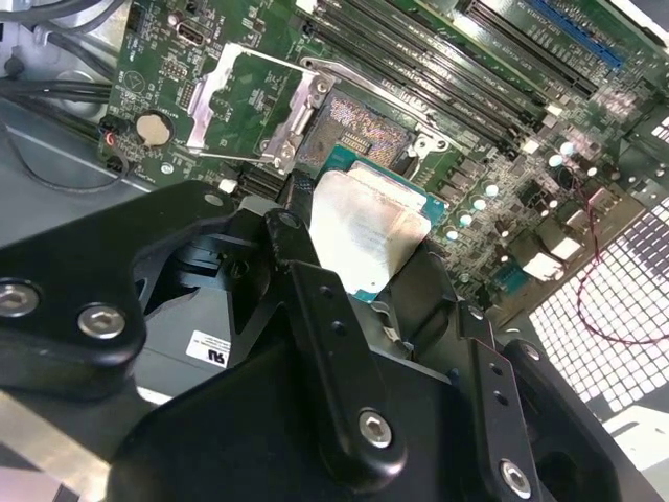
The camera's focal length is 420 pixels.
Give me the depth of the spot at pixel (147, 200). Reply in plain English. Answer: It's 0.090 m away.
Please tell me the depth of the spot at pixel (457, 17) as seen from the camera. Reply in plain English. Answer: Roughly 0.214 m from the viewpoint.
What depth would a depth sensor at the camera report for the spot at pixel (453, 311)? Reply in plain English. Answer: I'd say 0.118 m.
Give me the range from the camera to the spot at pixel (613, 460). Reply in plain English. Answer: Roughly 0.084 m.
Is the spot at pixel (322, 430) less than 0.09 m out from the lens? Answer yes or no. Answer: yes
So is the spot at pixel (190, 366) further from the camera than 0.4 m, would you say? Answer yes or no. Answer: no
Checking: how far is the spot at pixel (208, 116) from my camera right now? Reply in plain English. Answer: Maybe 0.209 m.
